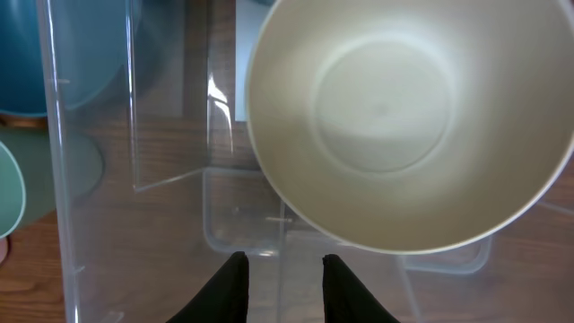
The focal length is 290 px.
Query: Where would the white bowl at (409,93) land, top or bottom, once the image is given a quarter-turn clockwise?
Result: bottom
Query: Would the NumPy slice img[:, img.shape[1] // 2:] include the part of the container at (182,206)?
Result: no
